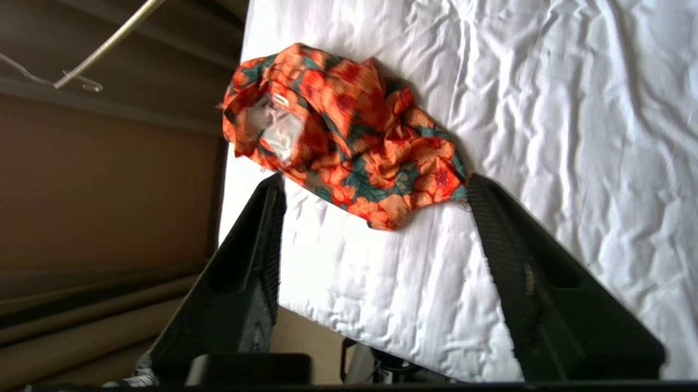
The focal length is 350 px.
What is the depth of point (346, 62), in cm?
70.7
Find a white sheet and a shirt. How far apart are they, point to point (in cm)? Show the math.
White sheet: at (545, 108), depth ≈ 58.1 cm
Shirt: at (349, 136), depth ≈ 69.7 cm
Offset across the image ≈ 32.7 cm
Depth offset = 69.7 - 58.1 = 11.6 cm
Straight-line distance = √(offset across the image² + depth offset²) = √(32.7² + 11.6²) = 34.7 cm
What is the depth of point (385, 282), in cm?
71.7
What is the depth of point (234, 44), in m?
1.80
